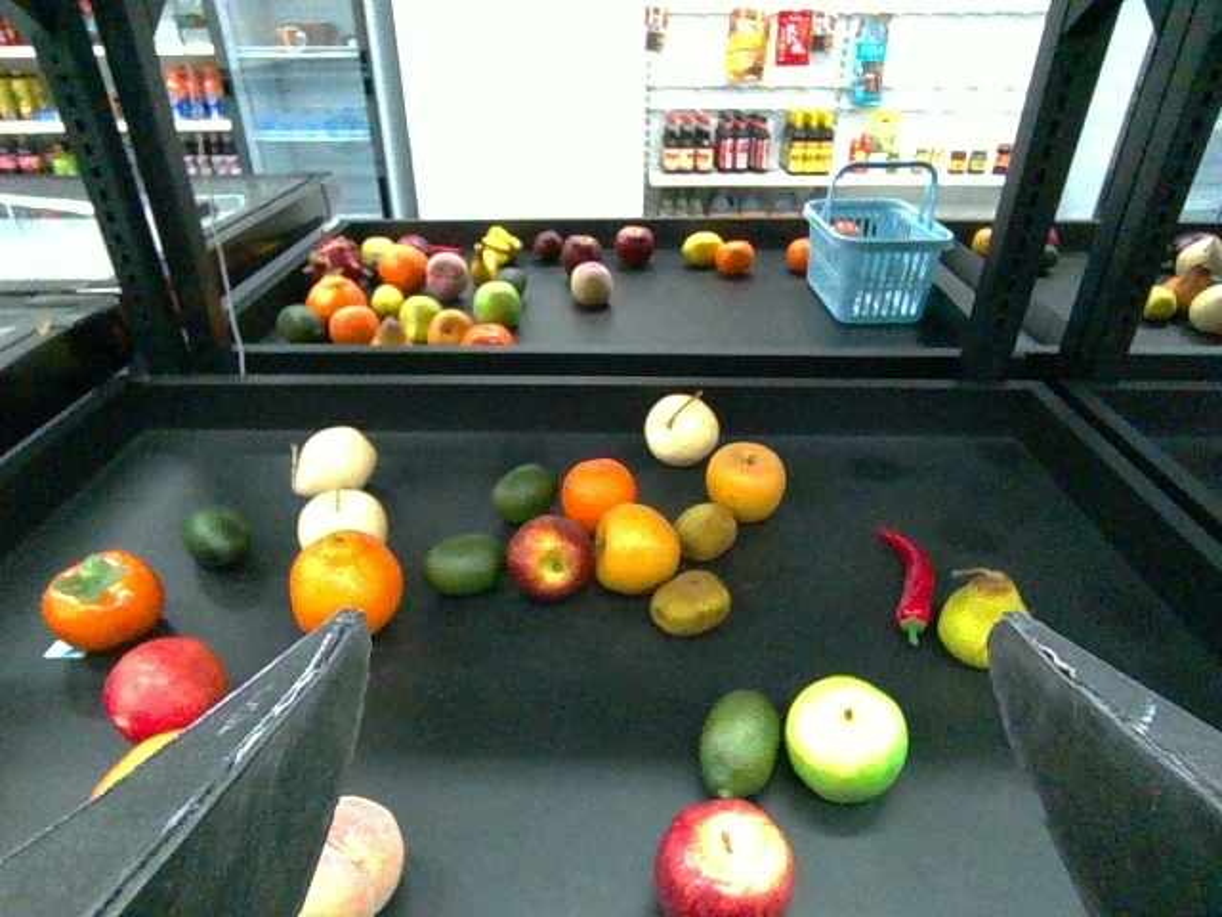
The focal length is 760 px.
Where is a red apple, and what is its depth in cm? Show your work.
Location: (550, 554)
Opposite edges: (506, 557), (592, 557)
Apparent size = 592 - 506 = 86 px
Actual size ≈ 7.9 cm
Depth = focal length · actual size / apparent size = 760 · 7.9 / 86 = 69.8 cm
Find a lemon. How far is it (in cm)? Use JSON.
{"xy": [978, 619], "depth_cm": 62.4}
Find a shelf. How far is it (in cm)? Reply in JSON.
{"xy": [575, 747], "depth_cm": 57.9}
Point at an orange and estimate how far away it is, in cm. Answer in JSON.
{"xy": [596, 490], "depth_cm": 78.3}
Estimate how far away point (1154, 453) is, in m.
0.81
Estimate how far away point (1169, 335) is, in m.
1.29
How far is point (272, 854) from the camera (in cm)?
7.7
